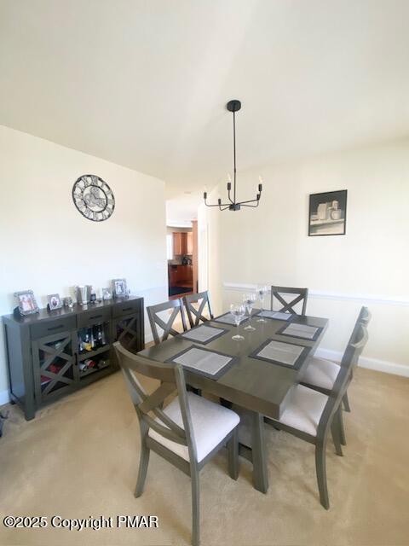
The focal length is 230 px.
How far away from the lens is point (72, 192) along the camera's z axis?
2.64 meters

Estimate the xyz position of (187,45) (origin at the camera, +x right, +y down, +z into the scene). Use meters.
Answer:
(-0.10, -1.33, 1.37)

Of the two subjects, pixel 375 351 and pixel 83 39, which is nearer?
pixel 83 39

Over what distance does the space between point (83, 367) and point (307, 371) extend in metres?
2.17

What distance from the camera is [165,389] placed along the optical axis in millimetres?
1111

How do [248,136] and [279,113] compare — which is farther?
[248,136]

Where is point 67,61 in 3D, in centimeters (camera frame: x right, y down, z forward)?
(-86, -132, 146)

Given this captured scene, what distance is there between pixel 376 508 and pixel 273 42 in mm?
2696

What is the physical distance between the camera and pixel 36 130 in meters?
2.23

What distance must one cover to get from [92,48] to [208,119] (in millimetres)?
1006

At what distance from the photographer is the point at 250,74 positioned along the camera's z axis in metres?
1.59

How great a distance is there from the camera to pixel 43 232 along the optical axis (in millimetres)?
2436

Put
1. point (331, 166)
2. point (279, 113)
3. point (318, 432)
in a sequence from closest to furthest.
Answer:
1. point (318, 432)
2. point (279, 113)
3. point (331, 166)

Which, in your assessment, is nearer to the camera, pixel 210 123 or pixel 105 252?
pixel 210 123

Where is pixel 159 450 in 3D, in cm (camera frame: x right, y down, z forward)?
(-24, 96, 126)

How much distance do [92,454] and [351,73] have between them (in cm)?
321

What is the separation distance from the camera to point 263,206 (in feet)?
11.1

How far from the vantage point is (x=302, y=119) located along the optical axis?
214 cm

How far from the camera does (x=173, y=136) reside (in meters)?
2.41

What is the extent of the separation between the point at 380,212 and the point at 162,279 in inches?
122

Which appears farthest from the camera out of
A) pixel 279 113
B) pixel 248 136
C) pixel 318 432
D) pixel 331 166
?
pixel 331 166

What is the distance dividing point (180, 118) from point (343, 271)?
252cm

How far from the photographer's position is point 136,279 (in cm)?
348
